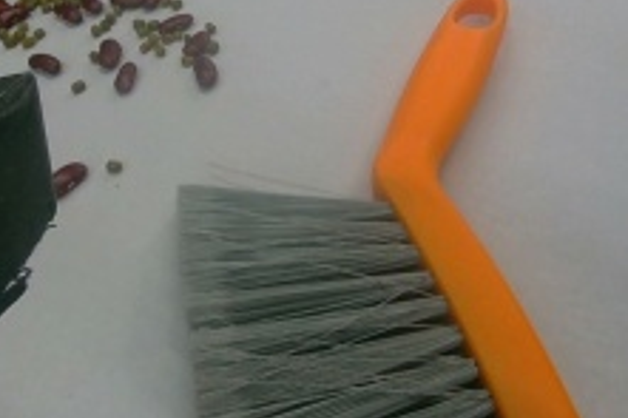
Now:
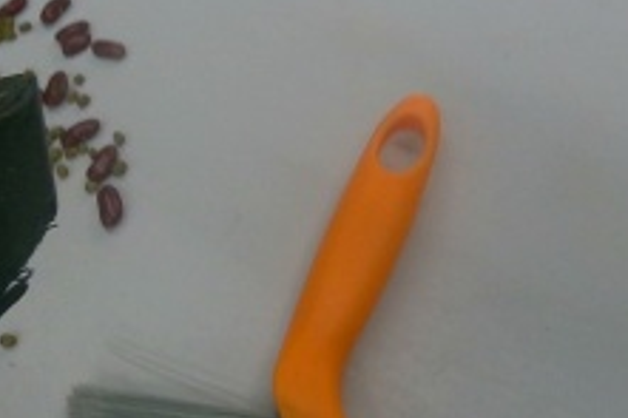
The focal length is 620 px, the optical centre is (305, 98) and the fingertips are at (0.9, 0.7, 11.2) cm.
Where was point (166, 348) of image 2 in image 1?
[264, 171]
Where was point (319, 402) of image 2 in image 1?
[423, 180]
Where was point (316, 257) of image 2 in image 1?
[405, 91]
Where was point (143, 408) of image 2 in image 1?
[250, 200]
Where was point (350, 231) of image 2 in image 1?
[437, 66]
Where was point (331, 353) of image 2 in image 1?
[431, 149]
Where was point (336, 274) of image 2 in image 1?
[427, 95]
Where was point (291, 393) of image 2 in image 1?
[394, 176]
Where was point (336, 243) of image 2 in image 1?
[424, 76]
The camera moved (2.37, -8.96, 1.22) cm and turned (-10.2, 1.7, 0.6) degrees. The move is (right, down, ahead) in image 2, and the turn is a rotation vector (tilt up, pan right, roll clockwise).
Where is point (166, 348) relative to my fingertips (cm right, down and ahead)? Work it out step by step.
In image 1: (264, 171)
Lens distortion: small
Corrected for the turn = (264, 171) rotated by (10.2, -1.7, -0.6) degrees = (246, 61)
Disparity in y = 61 - 348 = -287 px
Pixels from centre = 61 - 98 = -37 px
Depth = (focal length * move down - pixels from centre * move ahead) / disparity = (620 * (-8.96) - (-37) * 1.22) / (-287) = (-5555.2 - (-45.14)) / (-287) = -5510.06 / (-287) = 19.2 cm
Right of the camera = (x - centre x) * depth / focal length = (166 - 305) * 19.2 / 620 = -4.3 cm
Down from the camera = (y - centre y) * depth / focal length = (348 - 98) * 19.2 / 620 = 7.7 cm
Offset = (right, down, depth) - fingertips = (-4.3, 7.7, 19.2) - (0.9, 0.7, 11.2) = (-5.2, 7.0, 8.0) cm
Is that point where the fingertips would close? no
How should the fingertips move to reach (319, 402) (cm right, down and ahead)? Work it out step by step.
In image 1: (423, 180)
Lens distortion: small
Corrected for the turn = (423, 180) rotated by (10.2, -1.7, -0.6) degrees = (403, 68)
Disparity in y = 68 - 402 = -334 px
Pixels from centre = 68 - 98 = -30 px
Depth = (focal length * move down - pixels from centre * move ahead) / disparity = (620 * (-8.96) - (-30) * 1.22) / (-334) = (-5555.2 - (-36.6)) / (-334) = -5518.6 / (-334) = 16.5 cm
Right of the camera = (x - centre x) * depth / focal length = (319 - 305) * 16.5 / 620 = 0.4 cm
Down from the camera = (y - centre y) * depth / focal length = (402 - 98) * 16.5 / 620 = 8.1 cm
Offset = (right, down, depth) - fingertips = (0.4, 8.1, 16.5) - (0.9, 0.7, 11.2) = (-0.5, 7.4, 5.3) cm
Is that point where the fingertips would close? no
